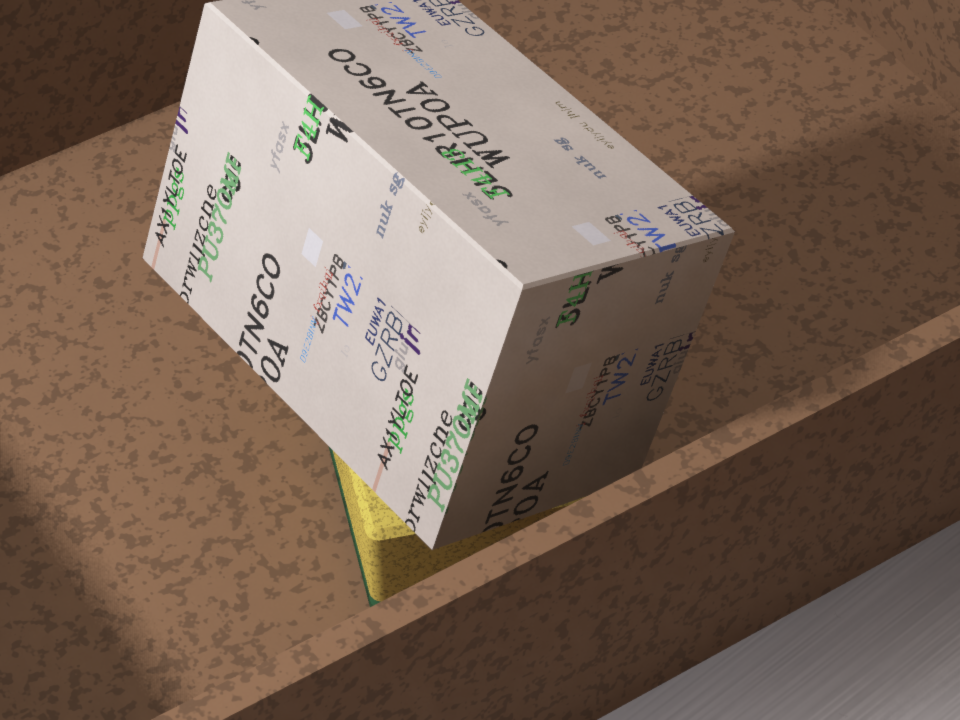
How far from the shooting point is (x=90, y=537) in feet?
2.272

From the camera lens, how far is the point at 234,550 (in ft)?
2.261

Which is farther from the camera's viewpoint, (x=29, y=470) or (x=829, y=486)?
(x=29, y=470)

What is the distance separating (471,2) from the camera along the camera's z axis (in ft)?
2.746

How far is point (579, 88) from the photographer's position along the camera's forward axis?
80.9 centimetres

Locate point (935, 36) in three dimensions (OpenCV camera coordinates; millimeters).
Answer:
(134, -95, 794)

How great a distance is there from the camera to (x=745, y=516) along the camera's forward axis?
634 mm

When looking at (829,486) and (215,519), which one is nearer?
(829,486)

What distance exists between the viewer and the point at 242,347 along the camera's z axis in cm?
65.5

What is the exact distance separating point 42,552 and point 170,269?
0.268 ft

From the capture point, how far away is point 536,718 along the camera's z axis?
0.639 meters

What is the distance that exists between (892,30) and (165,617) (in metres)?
0.294

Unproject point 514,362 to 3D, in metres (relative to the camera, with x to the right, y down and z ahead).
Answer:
(0.008, 0.001, 0.591)

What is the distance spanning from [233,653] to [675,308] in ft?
0.467

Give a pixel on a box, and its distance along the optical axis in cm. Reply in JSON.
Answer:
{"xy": [430, 253], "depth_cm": 59.5}

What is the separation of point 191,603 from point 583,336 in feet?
0.452

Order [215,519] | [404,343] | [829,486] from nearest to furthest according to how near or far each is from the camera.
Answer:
[404,343]
[829,486]
[215,519]

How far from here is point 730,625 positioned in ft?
2.177
